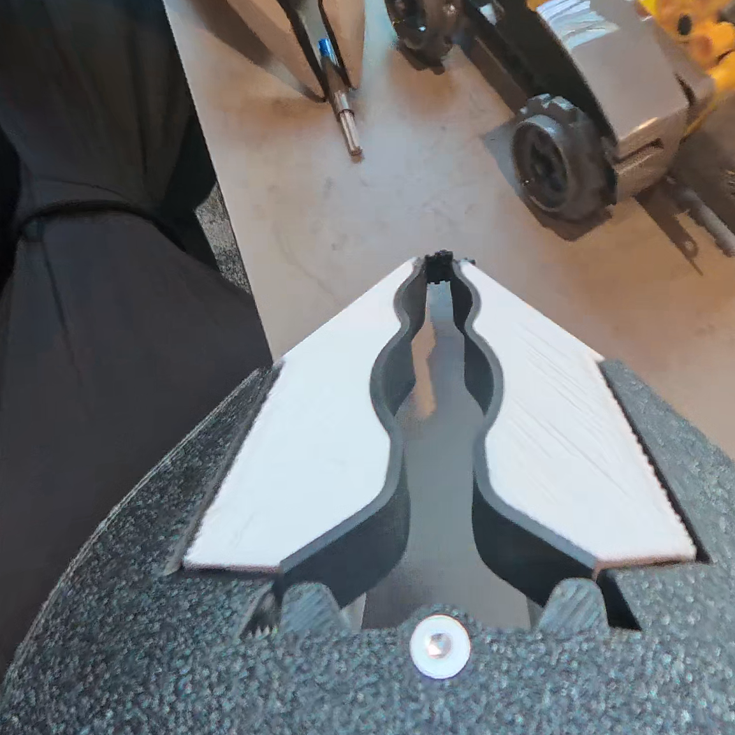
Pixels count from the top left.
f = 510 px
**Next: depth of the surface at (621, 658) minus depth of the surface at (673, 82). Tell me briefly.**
Looks like -64 millimeters.

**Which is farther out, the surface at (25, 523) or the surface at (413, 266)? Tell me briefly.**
I think the surface at (25, 523).

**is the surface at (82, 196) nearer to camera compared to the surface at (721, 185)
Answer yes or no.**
no

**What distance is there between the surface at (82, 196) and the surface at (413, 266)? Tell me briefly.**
It comes to 263 millimeters.

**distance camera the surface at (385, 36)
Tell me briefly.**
194 millimeters.

